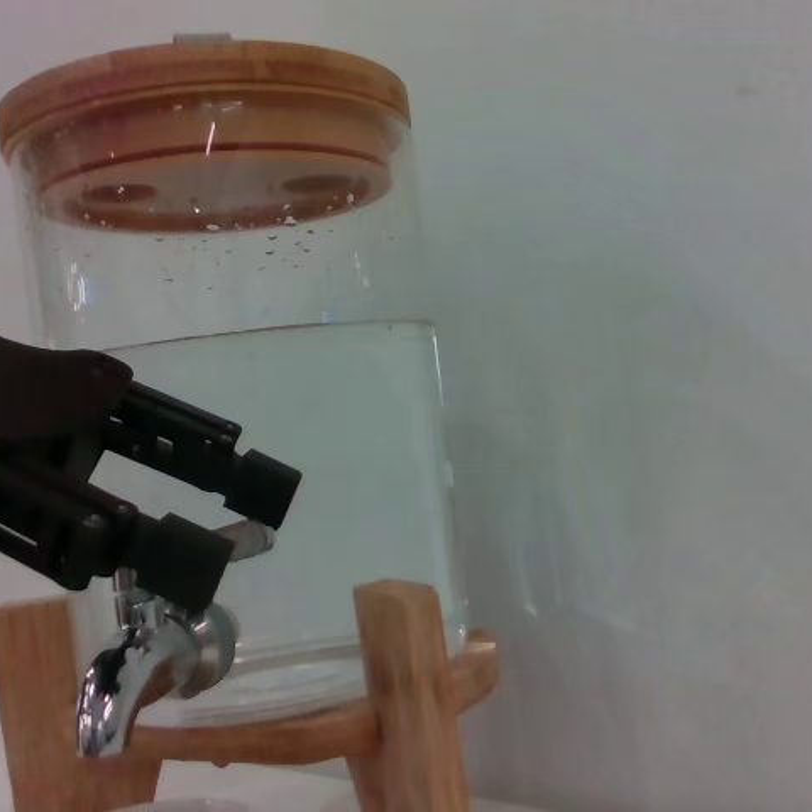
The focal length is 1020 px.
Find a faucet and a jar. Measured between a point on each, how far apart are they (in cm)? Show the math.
Faucet: at (163, 652), depth ≈ 31.8 cm
Jar: at (220, 210), depth ≈ 34.8 cm
Difference in the image plane ≈ 14.3 cm
Depth difference = 34.8 − 31.8 = 3.0 cm
Straight-line distance = √(difference in the image plane² + depth difference²) = √(14.3² + 3.0²) = 14.6 cm
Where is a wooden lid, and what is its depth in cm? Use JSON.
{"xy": [153, 71], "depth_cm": 33.1}
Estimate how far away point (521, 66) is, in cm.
47.3
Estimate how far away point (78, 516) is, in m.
0.234
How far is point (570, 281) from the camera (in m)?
0.468
